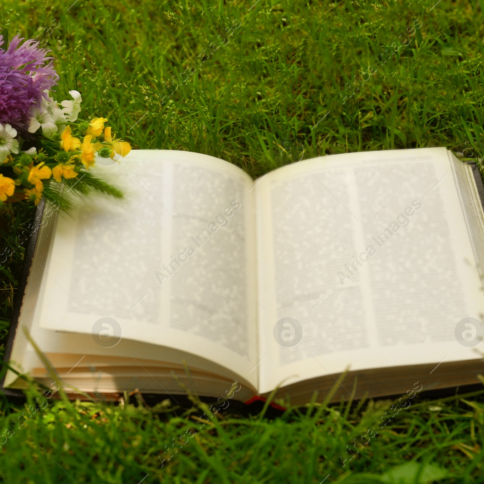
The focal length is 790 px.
Is the spot at pixel <326, 211> more remote from the camera than the spot at pixel <295, 129>?
(A) No (B) Yes
-> A
Depth of the book page at <364, 266> from the viewer?
(A) 35.5 cm (B) 50.9 cm (C) 73.0 cm
-> B
Compute the depth of the open book at <271, 282> in camera coordinates.
(A) 31.5 cm (B) 52.7 cm
-> B
How far is the spot at pixel <432, 331> from where the picture was taken?
(A) 48.2 cm (B) 27.2 cm
-> A
the depth at the spot at pixel <11, 63>?
(A) 157.0 cm (B) 48.8 cm (C) 87.6 cm
-> B
Distance of the open book at <271, 282> relative to the spot at pixel <326, 211>?
(A) 3.1 cm (B) 6.1 cm (C) 1.6 cm
-> B
